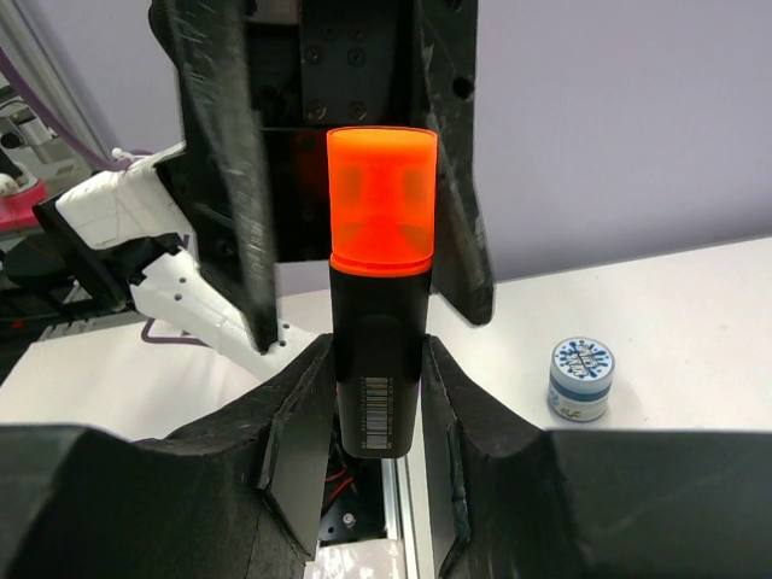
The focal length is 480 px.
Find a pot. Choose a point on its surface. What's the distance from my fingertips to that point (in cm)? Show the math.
Where the fingertips would meet: pixel (377, 347), depth ≈ 14.9 cm
Pot: pixel (582, 378), depth ≈ 48.3 cm
Ahead = object depth - fingertip depth = 48.3 - 14.9 = 33.4 cm
Right of the fingertips ≈ 19.6 cm
Down from the fingertips ≈ 7.5 cm
Straight-line distance = √(ahead² + right² + down²) = √(33.4² + 19.6² + 7.5²) = 39.4 cm
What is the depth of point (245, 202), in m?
0.12
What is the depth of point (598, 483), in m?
0.03
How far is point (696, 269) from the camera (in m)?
0.68
